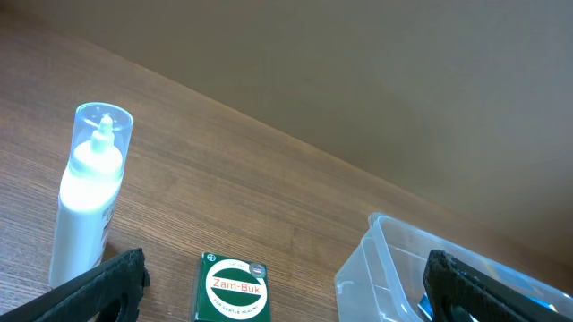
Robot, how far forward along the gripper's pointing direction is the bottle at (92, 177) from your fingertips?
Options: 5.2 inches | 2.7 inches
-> 2.7 inches
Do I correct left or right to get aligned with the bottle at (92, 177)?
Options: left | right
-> left
